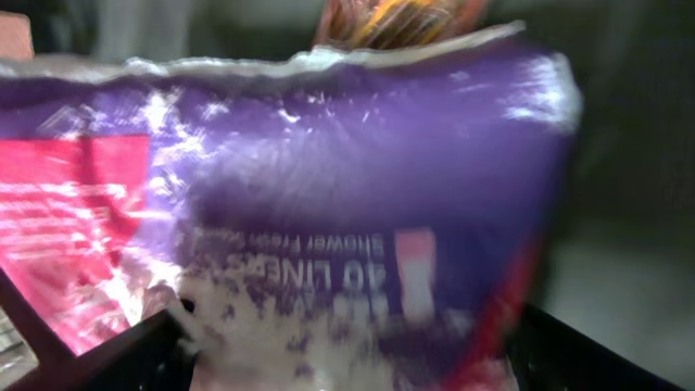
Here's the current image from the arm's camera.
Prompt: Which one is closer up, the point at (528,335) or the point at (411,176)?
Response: point at (528,335)

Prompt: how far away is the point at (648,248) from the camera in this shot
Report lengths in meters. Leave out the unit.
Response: 0.106

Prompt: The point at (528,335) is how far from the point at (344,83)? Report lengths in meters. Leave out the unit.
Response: 0.086

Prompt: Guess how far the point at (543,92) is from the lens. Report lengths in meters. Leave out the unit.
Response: 0.102

